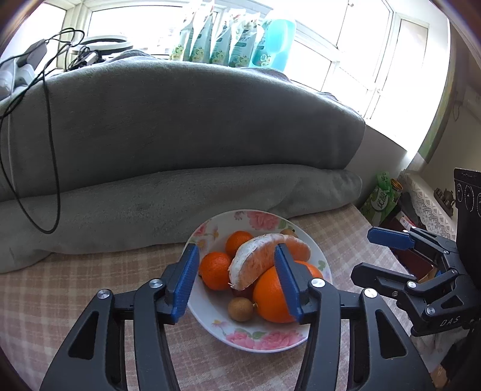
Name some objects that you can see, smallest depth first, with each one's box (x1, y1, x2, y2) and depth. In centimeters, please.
- gray sofa cushion: [11, 57, 365, 197]; 14.7 cm
- orange fruit: [253, 265, 322, 323]; 14.8 cm
- white floral plate: [187, 210, 332, 353]; 15.4 cm
- orange fruit: [198, 252, 232, 291]; 16.6 cm
- peeled citrus segment: [229, 233, 311, 291]; 16.8 cm
- gray sofa cushion: [0, 165, 362, 272]; 19.5 cm
- orange fruit: [225, 231, 254, 258]; 21.2 cm
- green snack bag: [360, 172, 399, 226]; 55.8 cm

